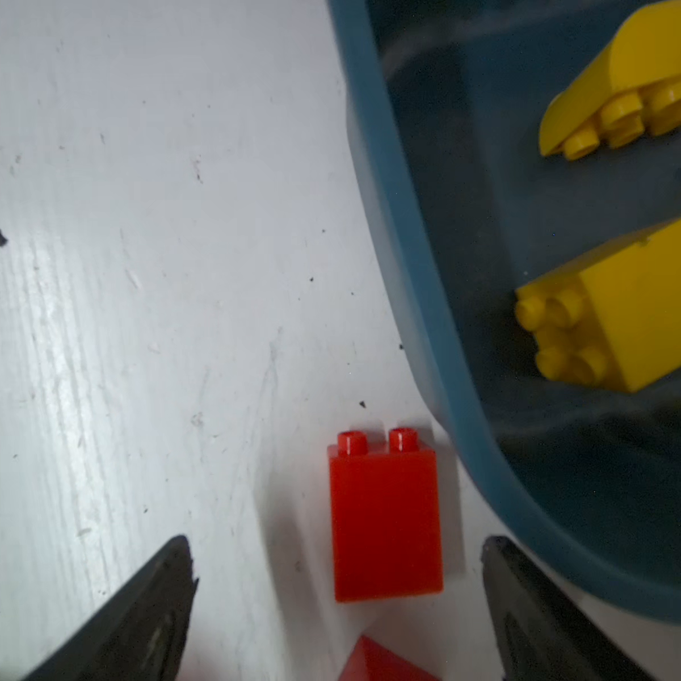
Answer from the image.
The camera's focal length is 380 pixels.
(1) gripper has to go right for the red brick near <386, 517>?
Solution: Yes
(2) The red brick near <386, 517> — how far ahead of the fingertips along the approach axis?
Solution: I'd say 1.9 centimeters.
